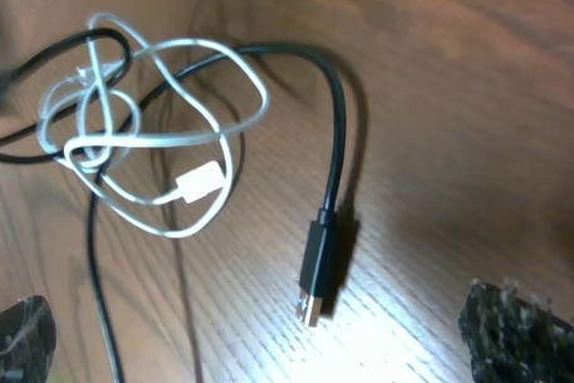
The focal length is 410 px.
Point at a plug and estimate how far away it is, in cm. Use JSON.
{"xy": [322, 236], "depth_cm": 15.8}
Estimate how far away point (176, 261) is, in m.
0.216
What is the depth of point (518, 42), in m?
0.134
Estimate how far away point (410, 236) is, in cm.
14.6
